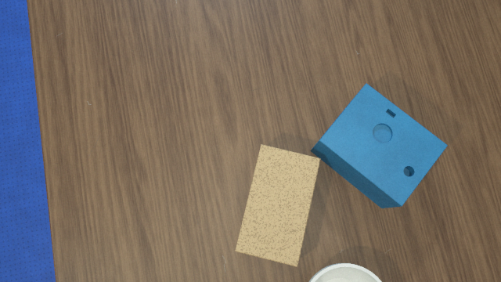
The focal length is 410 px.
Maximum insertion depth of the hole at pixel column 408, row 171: 12 mm
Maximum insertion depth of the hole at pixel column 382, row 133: 4 mm
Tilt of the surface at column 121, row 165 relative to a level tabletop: 0 deg
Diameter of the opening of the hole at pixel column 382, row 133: 19 mm
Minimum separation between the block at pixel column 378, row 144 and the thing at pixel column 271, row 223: 8 mm
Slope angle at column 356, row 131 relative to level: 0 deg
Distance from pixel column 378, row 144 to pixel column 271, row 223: 128 mm
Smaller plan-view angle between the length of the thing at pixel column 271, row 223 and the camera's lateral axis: 76 deg
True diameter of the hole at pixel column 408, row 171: 10 mm
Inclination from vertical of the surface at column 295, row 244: 90 deg
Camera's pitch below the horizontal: 79 deg
